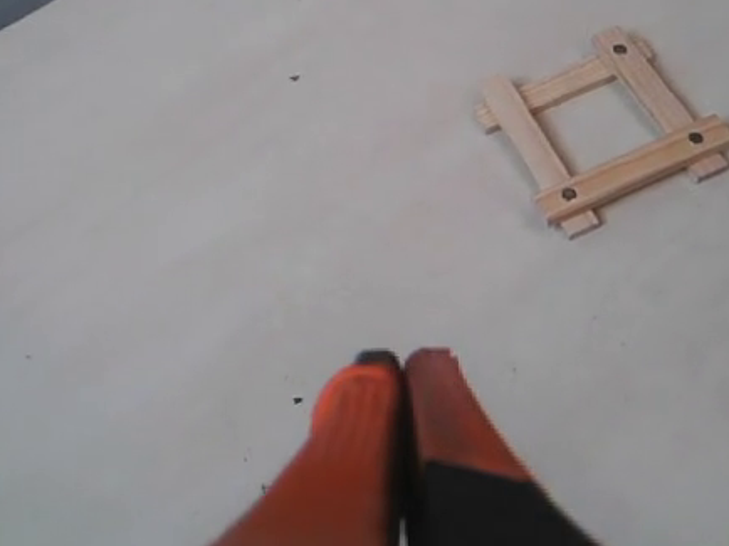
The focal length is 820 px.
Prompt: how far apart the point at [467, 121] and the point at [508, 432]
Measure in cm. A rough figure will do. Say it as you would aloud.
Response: Eighteen centimetres

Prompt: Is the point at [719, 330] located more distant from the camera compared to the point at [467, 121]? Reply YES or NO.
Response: NO

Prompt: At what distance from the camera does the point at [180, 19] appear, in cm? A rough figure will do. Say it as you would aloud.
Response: Fifty-six centimetres

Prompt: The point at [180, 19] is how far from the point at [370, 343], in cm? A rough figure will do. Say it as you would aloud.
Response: Twenty-eight centimetres

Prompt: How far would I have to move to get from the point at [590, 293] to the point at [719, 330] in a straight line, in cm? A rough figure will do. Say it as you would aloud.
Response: Six centimetres

